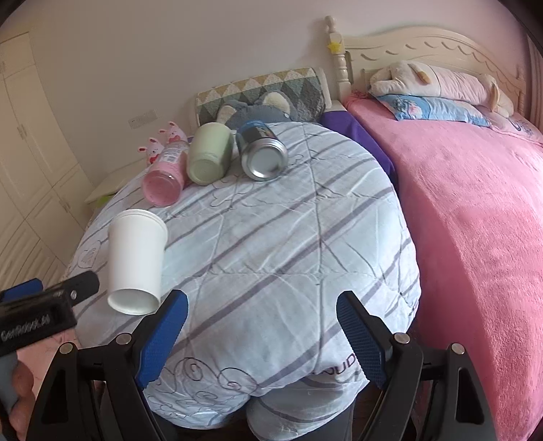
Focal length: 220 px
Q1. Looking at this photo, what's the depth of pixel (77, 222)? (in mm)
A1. 1468 millimetres

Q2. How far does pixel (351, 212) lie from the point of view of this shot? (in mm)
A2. 223 millimetres

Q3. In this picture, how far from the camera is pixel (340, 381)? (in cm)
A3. 14.5 centimetres

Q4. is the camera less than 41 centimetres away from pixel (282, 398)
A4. yes

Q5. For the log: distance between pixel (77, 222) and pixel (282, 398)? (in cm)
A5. 220.6 centimetres

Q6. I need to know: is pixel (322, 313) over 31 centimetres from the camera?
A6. no

